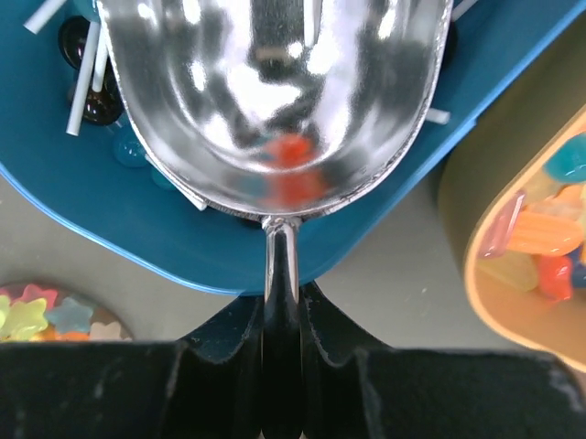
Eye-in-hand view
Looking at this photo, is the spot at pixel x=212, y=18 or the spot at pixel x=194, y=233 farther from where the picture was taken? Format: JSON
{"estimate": "spot at pixel x=194, y=233"}
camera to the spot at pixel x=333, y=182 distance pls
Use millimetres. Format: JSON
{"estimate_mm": 98}
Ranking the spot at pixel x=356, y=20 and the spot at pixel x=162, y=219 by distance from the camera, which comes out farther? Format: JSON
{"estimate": "spot at pixel x=162, y=219"}
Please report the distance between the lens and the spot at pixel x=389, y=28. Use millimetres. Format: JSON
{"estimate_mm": 85}
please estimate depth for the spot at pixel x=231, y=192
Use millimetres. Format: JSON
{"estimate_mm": 99}
